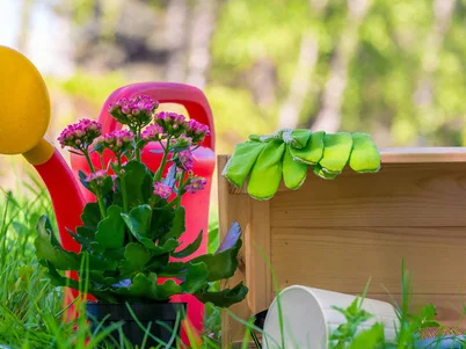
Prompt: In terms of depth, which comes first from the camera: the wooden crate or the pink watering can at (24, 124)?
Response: It's the pink watering can.

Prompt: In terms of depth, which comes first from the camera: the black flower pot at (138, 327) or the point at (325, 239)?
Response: It's the black flower pot at (138, 327).

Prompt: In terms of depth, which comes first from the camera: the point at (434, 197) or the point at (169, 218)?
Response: It's the point at (169, 218).

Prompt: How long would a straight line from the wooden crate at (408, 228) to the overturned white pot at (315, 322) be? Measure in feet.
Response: I'd say 0.9 ft.

